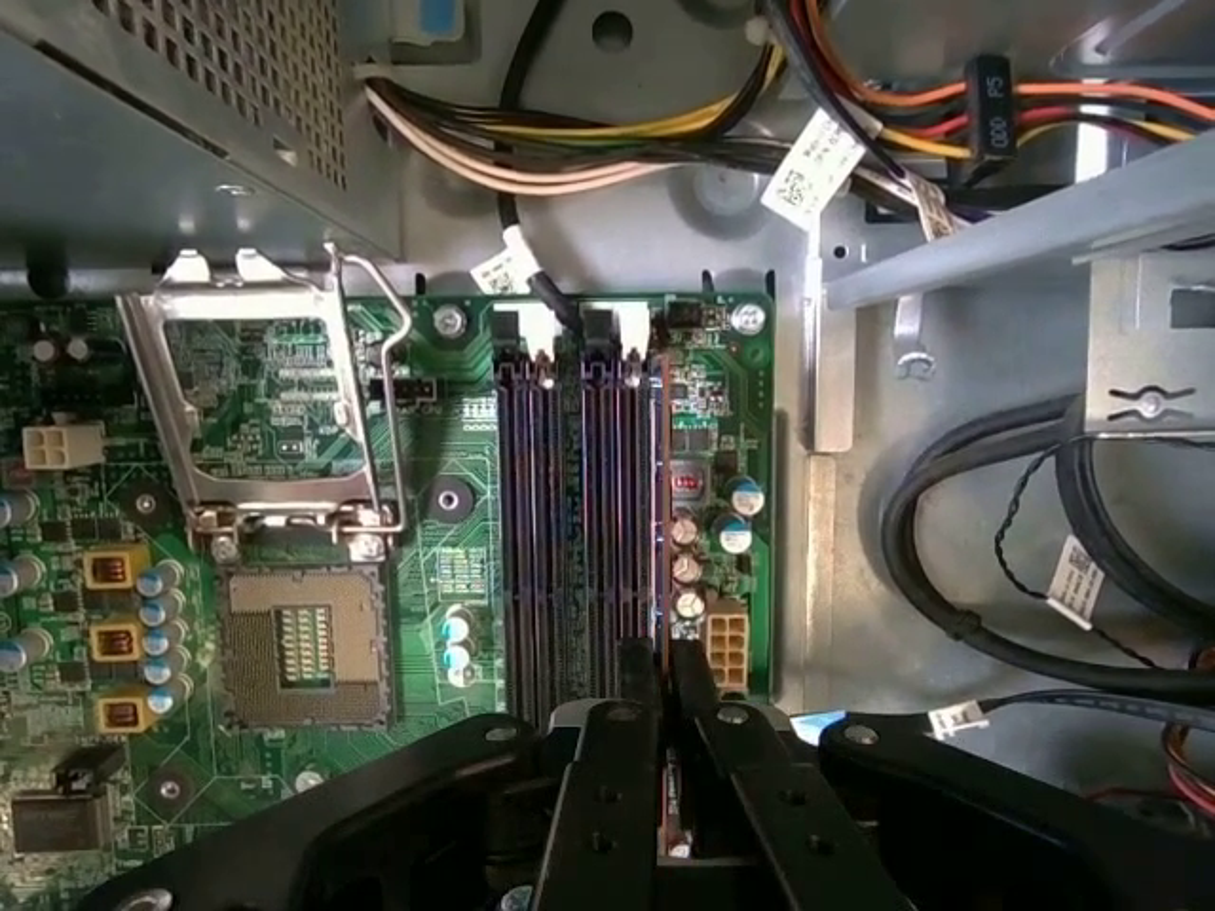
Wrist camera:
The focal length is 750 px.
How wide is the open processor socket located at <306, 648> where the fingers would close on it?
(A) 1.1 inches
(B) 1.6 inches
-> (B) 1.6 inches
